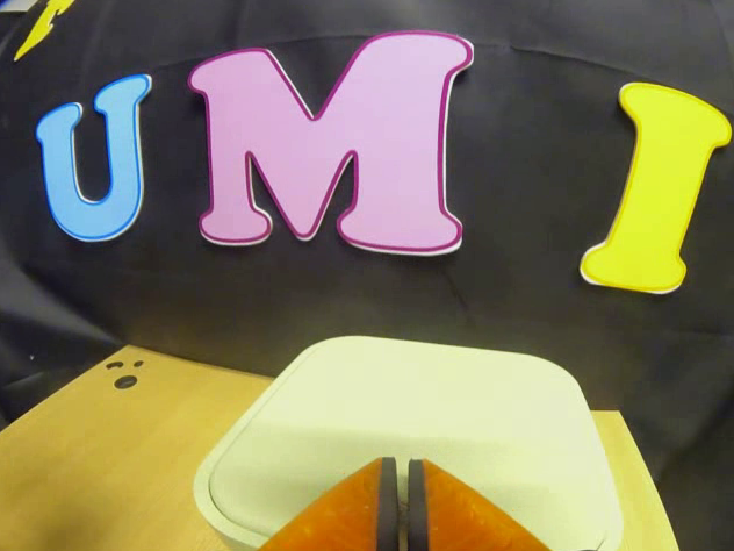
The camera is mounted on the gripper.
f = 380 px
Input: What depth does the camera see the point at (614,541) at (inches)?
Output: About 3.5 inches.
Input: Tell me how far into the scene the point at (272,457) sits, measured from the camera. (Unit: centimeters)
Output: About 16.8 centimeters.
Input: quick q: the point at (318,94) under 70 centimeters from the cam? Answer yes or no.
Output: Yes.
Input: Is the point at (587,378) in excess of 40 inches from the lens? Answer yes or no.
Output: No.
